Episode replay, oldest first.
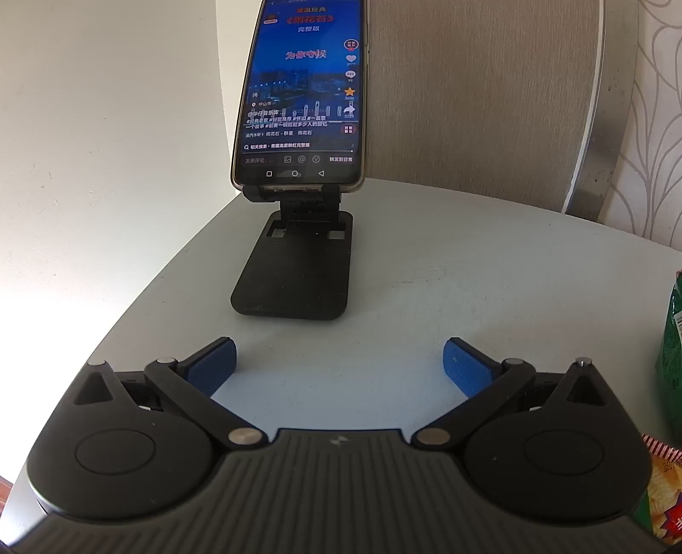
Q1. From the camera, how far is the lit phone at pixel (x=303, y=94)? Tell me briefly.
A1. The lit phone at pixel (x=303, y=94) sits about 17.0 centimetres away.

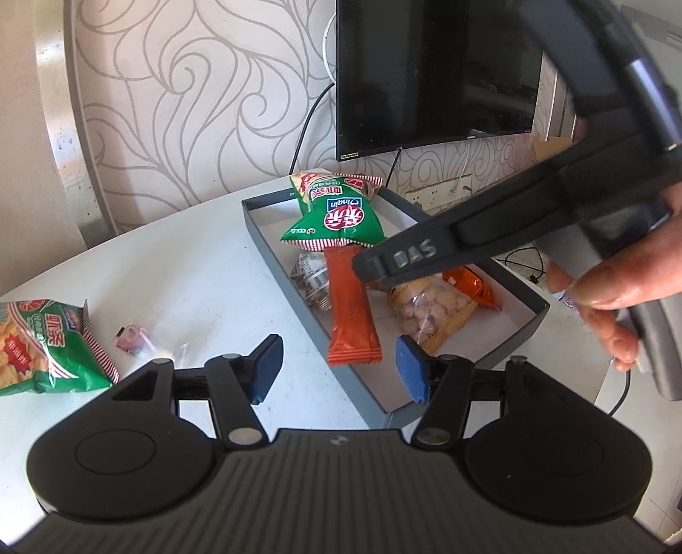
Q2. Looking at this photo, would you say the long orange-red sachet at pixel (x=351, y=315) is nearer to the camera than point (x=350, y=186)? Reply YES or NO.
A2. YES

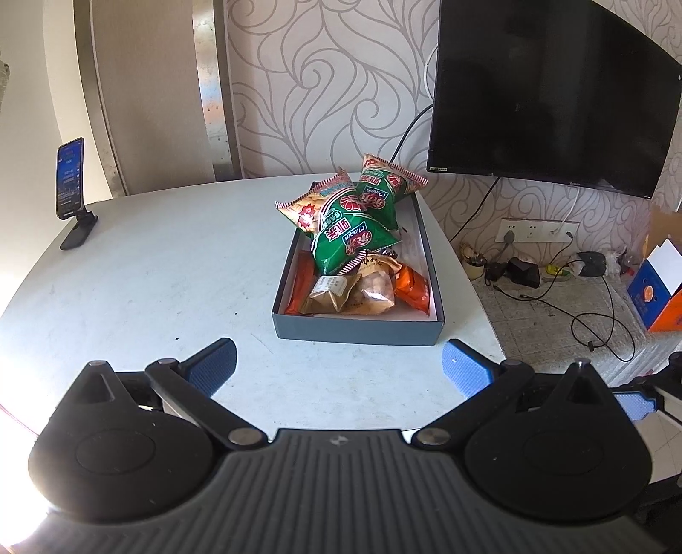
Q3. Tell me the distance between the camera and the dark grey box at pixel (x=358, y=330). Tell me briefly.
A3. 31.4 centimetres.

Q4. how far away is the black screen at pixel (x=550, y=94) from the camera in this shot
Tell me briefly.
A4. About 54.0 centimetres.

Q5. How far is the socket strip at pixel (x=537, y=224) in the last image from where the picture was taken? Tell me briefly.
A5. Somewhere near 87.9 centimetres.

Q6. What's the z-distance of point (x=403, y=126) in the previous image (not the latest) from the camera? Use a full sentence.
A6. Point (x=403, y=126) in the previous image (not the latest) sits about 65.2 centimetres away.

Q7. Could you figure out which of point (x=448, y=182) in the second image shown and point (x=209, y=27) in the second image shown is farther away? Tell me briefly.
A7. Farther: point (x=448, y=182) in the second image shown

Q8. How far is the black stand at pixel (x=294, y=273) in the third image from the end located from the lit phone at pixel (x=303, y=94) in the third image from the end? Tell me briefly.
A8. ~11.0 centimetres

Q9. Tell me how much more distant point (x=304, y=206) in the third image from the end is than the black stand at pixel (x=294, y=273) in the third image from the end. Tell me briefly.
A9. It's 4.0 centimetres farther away.

